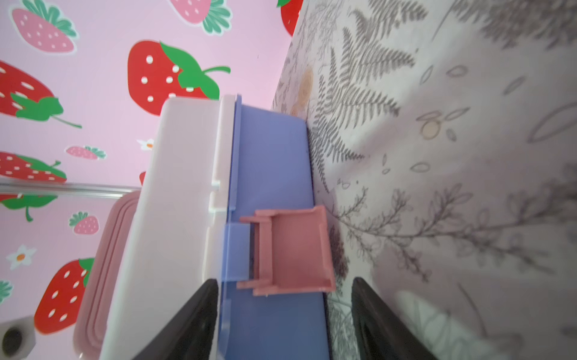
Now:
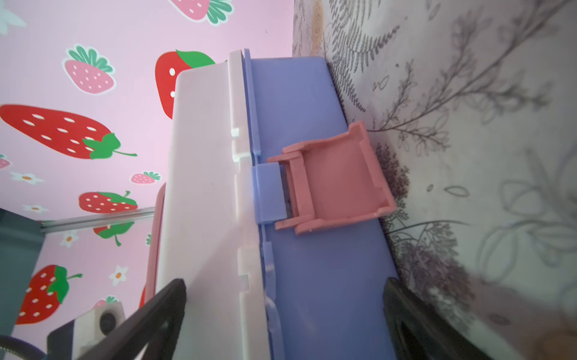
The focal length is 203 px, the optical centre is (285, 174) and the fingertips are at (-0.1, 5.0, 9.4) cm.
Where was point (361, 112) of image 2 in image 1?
[325, 191]
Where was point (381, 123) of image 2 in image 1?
[338, 212]
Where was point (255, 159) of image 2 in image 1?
[229, 215]
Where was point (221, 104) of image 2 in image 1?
[205, 150]
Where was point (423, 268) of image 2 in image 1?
[345, 338]
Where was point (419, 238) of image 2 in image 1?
[347, 316]
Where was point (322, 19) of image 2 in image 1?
[310, 88]
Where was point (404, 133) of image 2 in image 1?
[352, 233]
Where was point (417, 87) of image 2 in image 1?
[366, 209]
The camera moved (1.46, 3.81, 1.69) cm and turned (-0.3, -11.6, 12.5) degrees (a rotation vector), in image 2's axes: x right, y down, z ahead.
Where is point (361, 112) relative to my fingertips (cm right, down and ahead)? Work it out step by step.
Same point in image 1: (325, 191)
Lens distortion: small, but non-square pixels can throw off triangulation
Estimated depth ≈ 12.9 cm
Right of the camera ≈ 4.9 cm
Down from the camera ≈ -3.8 cm
From the fingertips = (right, down, depth) - fingertips = (4.9, -3.8, 12.9) - (-0.1, 5.0, 9.4) = (5.0, -8.8, 3.5) cm
Between the fingers? no
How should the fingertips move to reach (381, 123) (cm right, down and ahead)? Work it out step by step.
Same point in image 1: (338, 212)
Lens distortion: small
With the camera's turn undone = (338, 212) rotated by (0.3, 11.6, -12.5) degrees = (392, 196)
Disparity in y = 196 - 123 = 73 px
Pixels from centre = 196 - 174 = 22 px
Depth = (focal length * move down - pixels from centre * move ahead) / disparity = (203 * 3.81 - 22 * 1.69) / 73 = (773.43 - 37.18) / 73 = 736.25 / 73 = 10.1 cm
Right of the camera = (x - centre x) * depth / focal length = (381 - 285) * 10.1 / 203 = 4.8 cm
Down from the camera = (y - centre y) * depth / focal length = (123 - 174) * 10.1 / 203 = -2.5 cm
From the fingertips = (right, down, depth) - fingertips = (4.8, -2.5, 10.1) - (-0.1, 5.0, 9.4) = (4.9, -7.5, 0.7) cm
Between the fingers? no
